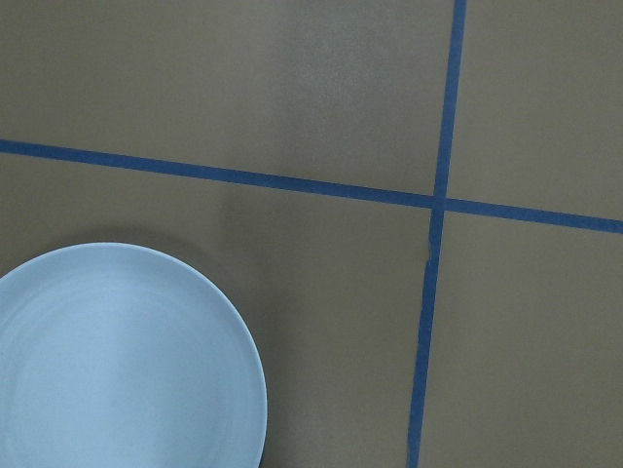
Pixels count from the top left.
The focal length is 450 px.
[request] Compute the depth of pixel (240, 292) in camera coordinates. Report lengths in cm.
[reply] Somewhere near 34.2 centimetres.
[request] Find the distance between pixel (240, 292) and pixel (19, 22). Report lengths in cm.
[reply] My estimate is 27.4 centimetres.
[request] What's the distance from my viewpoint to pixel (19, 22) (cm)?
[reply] That's 35.1 centimetres.
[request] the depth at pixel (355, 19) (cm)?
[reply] Roughly 36.2 centimetres from the viewpoint.
